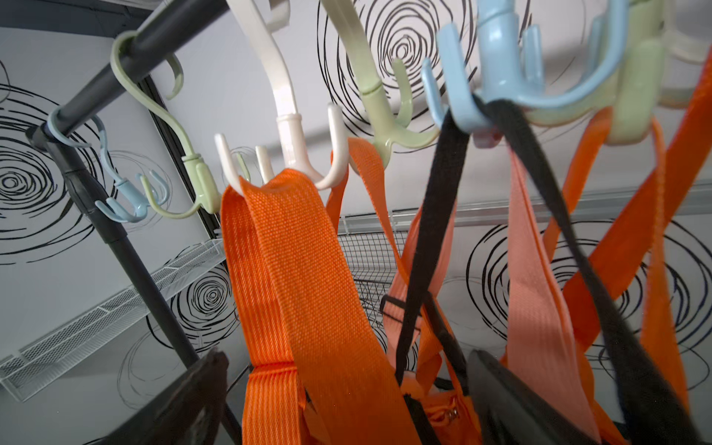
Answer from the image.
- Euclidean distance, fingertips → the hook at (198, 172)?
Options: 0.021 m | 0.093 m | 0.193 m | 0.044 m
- 0.193 m
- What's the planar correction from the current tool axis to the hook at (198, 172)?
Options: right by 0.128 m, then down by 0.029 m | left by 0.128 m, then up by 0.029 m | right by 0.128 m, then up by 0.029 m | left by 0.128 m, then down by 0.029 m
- left by 0.128 m, then up by 0.029 m
